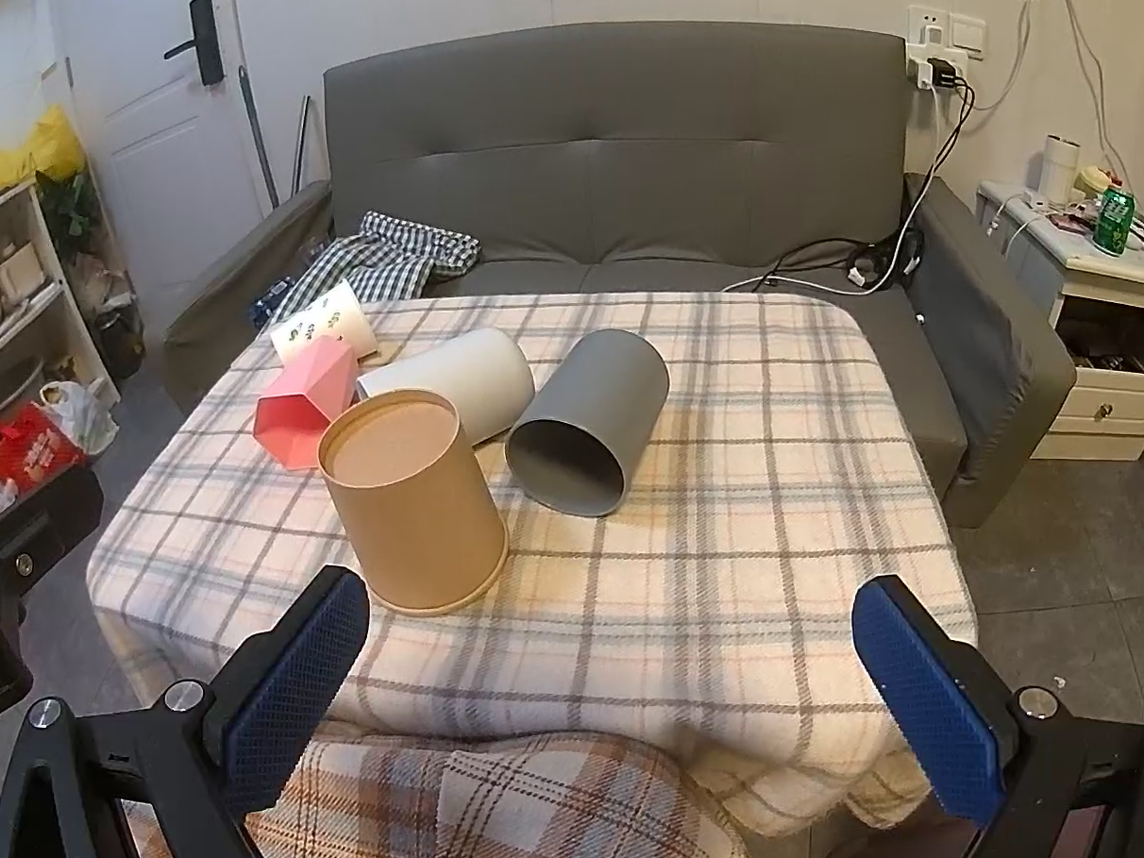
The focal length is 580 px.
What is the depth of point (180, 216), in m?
1.341
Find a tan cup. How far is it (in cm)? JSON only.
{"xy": [401, 472], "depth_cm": 24.6}
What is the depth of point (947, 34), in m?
0.819
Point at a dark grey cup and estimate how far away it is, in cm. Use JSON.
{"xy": [574, 450], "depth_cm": 36.6}
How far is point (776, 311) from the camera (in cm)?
50.4
